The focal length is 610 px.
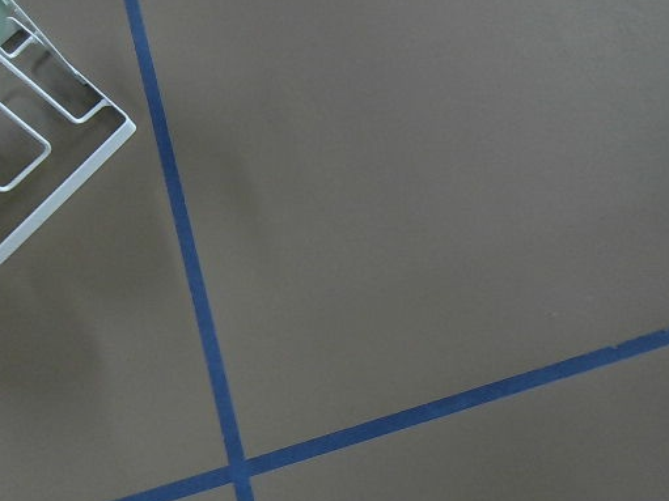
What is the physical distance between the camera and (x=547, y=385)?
371mm

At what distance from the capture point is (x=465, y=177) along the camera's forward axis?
0.438 meters

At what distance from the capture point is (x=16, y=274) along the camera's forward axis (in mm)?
428

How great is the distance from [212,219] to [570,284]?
0.249 m

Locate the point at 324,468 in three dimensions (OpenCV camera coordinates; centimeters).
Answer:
(-0.6, 13.0, 35.9)

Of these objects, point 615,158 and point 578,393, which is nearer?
point 578,393

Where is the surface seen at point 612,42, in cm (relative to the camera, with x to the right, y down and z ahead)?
(22.0, -16.5, 48.2)

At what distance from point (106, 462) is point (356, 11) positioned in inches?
15.39

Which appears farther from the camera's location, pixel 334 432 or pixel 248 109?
pixel 248 109

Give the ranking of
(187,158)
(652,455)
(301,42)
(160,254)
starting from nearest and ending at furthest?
(652,455)
(160,254)
(187,158)
(301,42)

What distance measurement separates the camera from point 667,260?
0.401 m

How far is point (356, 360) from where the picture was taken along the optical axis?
0.386 meters

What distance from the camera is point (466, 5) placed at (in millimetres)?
507

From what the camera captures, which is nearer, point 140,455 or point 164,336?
point 140,455

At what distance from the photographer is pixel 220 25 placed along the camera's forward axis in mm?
513

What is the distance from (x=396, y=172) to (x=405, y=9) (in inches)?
6.23

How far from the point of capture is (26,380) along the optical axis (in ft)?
1.297

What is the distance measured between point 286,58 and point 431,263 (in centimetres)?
21.2

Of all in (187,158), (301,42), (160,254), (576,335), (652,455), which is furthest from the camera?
(301,42)

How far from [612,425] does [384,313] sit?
0.501ft

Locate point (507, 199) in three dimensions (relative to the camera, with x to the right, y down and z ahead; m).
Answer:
(0.122, -0.036, 0.428)

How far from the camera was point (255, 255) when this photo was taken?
42.2 centimetres

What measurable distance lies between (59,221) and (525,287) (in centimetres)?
33.0
